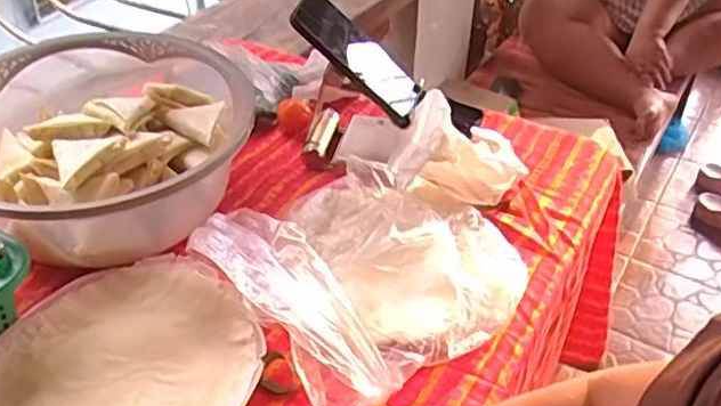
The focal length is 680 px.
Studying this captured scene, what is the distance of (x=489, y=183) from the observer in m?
0.70

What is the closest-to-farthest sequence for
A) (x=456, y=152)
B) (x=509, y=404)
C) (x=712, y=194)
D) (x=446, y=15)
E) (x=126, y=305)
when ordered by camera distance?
(x=509, y=404) → (x=126, y=305) → (x=456, y=152) → (x=446, y=15) → (x=712, y=194)

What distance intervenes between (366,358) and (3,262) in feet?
0.96

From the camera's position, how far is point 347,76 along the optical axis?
2.230 feet

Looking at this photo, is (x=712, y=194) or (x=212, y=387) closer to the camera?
(x=212, y=387)

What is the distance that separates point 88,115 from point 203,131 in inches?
4.34

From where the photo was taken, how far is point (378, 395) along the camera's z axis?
49.5 cm

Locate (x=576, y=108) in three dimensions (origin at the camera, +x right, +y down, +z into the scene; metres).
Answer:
(0.553, -0.241, 1.758)

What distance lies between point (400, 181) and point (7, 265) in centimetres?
36.1

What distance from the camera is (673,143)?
7.625ft

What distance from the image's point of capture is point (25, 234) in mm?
582

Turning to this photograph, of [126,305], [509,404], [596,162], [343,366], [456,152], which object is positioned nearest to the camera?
[509,404]

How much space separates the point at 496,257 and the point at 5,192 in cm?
45.1

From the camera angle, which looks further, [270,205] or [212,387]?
[270,205]

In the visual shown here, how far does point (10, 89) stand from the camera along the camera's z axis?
3.395ft

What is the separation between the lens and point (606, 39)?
1837 mm

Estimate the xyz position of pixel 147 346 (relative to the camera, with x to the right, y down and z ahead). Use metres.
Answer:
(-0.180, 0.121, 0.561)

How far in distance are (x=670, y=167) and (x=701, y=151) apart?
0.15 meters

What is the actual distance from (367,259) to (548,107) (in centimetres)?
129.4

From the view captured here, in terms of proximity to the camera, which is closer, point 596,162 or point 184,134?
point 184,134

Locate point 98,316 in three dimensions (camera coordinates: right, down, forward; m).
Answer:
(-0.230, 0.100, 0.582)

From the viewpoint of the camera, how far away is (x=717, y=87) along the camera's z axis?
2.38 m

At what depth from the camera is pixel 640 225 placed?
2007 millimetres
